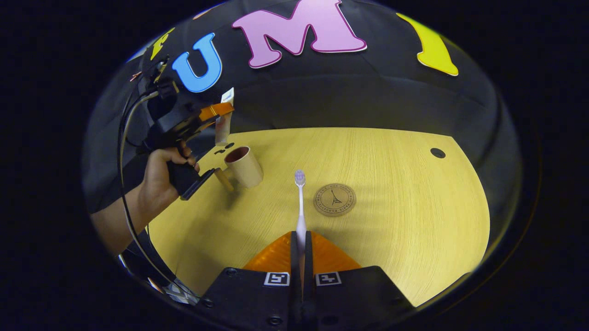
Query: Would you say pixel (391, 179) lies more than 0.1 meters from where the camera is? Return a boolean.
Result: True
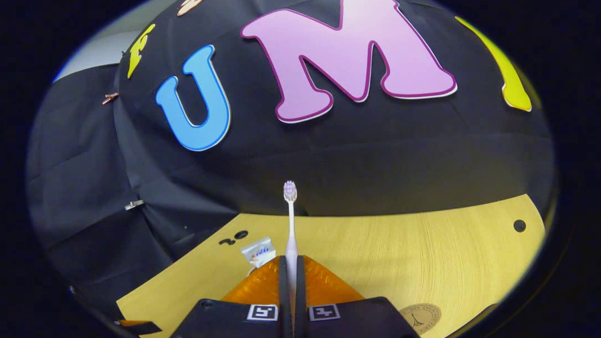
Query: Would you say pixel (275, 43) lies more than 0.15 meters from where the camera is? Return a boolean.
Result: True
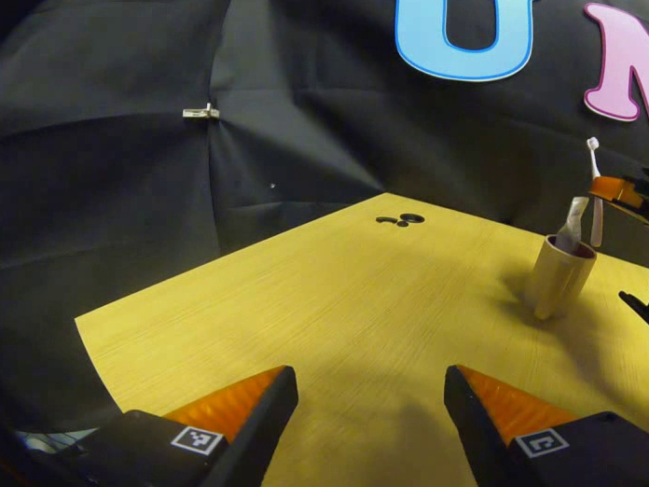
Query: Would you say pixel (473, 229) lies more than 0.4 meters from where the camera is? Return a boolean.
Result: True
